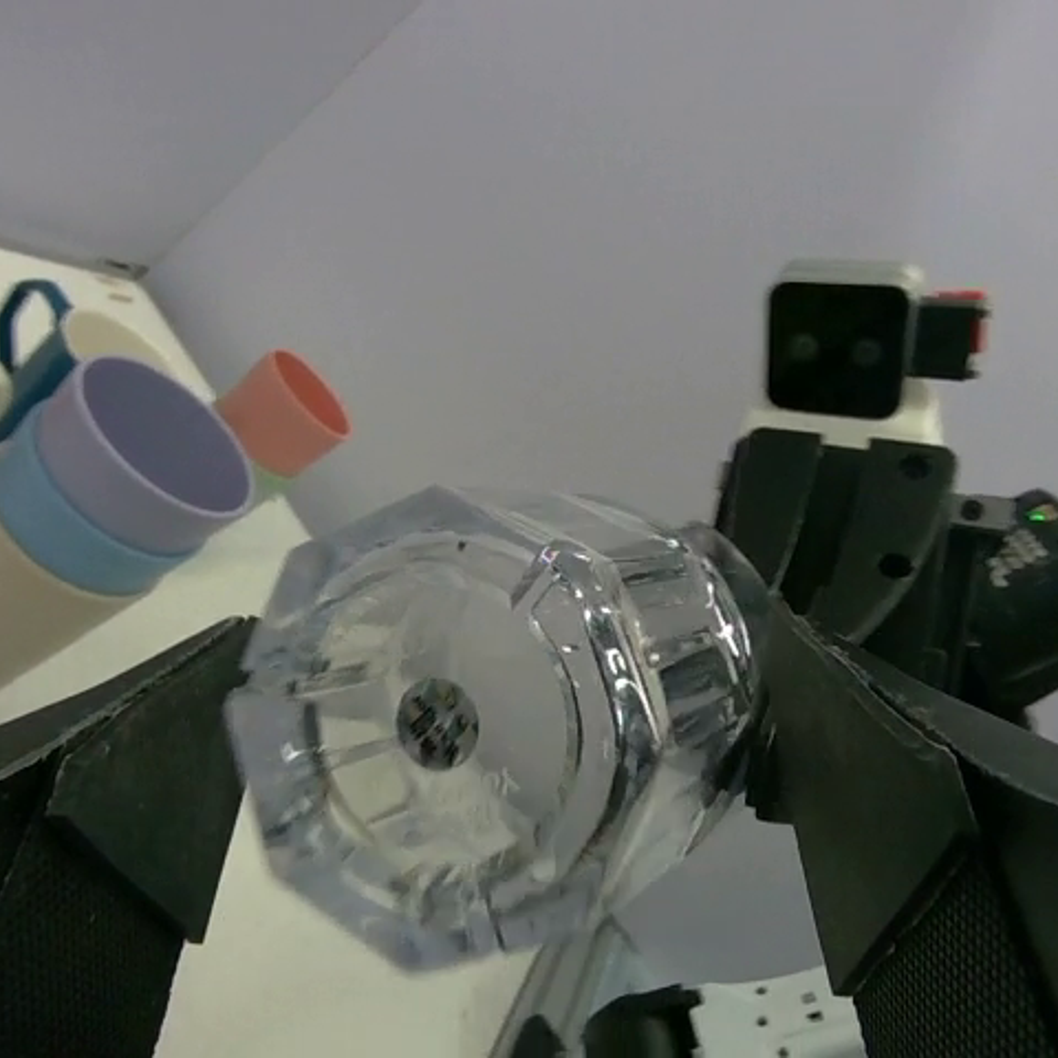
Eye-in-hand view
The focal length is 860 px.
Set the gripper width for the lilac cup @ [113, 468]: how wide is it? Around 78 millimetres across.
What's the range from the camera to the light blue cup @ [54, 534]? 332 millimetres.
